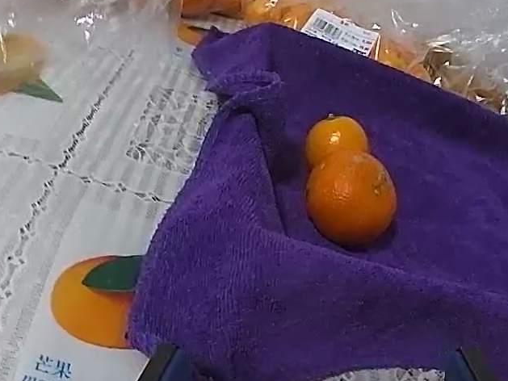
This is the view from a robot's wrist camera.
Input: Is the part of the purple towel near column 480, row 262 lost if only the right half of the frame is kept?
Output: no
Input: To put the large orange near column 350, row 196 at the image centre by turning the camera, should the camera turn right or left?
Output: right
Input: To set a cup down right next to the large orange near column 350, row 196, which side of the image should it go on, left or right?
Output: right
